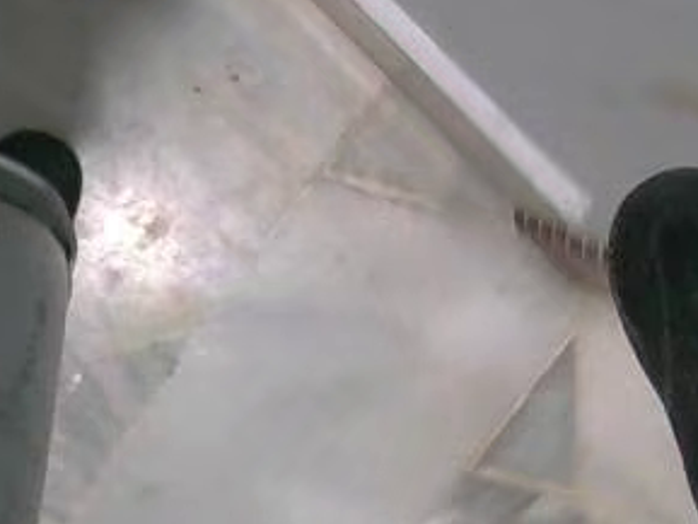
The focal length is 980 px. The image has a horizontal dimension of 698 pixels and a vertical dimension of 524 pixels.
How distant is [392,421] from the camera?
70.0 centimetres

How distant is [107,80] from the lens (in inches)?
23.65

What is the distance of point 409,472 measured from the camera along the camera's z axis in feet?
2.339

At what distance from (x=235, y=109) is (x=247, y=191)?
54 mm

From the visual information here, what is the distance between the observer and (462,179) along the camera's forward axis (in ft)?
2.194

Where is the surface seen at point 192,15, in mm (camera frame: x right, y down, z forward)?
(-99, -155, 601)

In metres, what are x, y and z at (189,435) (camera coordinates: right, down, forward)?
(-0.108, 0.116, 0.669)

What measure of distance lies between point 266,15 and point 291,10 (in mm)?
16

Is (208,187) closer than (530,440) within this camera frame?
Yes

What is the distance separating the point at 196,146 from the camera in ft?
2.045

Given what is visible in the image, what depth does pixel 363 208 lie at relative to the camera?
0.658 metres

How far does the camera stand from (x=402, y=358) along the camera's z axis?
69.0 cm

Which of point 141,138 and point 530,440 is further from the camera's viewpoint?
point 530,440

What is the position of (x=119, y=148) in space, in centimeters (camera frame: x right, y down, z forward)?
(-14.7, -7.2, 61.3)

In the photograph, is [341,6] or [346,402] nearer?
[341,6]

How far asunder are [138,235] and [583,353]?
0.320m

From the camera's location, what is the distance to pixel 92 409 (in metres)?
0.651

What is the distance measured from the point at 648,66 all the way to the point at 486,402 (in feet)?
1.290

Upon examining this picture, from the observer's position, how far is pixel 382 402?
2.278ft

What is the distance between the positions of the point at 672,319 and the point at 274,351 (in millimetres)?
580

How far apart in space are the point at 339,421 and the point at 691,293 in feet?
1.999
